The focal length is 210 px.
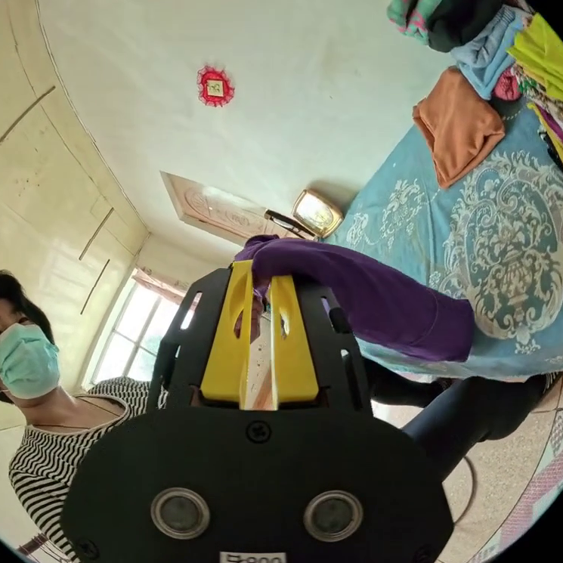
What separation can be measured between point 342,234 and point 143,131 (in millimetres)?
2051

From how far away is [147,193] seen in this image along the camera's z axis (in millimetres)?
2513

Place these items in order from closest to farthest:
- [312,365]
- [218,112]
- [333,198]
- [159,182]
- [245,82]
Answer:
1. [312,365]
2. [245,82]
3. [218,112]
4. [333,198]
5. [159,182]

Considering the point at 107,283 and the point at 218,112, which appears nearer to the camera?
the point at 218,112

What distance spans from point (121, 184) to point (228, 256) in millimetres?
2182

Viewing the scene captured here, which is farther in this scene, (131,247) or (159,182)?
(131,247)

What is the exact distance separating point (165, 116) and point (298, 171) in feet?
3.96

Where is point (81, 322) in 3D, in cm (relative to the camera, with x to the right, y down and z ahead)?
(-354.8, 80.4, 269.5)

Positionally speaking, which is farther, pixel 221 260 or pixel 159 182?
pixel 221 260

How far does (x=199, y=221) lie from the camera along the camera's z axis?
9.949 ft

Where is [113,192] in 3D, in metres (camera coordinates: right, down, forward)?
(-2.558, -1.350, 2.421)

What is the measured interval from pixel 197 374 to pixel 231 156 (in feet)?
6.08

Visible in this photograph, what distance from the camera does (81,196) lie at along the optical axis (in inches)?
72.73

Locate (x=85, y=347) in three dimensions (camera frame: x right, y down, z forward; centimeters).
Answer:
(-382.9, 139.3, 296.8)

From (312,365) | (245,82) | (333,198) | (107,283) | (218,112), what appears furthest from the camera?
(107,283)

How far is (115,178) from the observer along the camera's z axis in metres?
2.31

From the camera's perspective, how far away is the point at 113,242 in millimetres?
2933

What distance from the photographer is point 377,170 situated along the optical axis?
47.16 inches

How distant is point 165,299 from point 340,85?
14.170 feet

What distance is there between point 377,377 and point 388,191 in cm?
90.4

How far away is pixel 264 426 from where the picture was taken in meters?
0.05

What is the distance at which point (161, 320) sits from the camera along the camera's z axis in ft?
12.45

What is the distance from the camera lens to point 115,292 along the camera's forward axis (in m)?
3.52
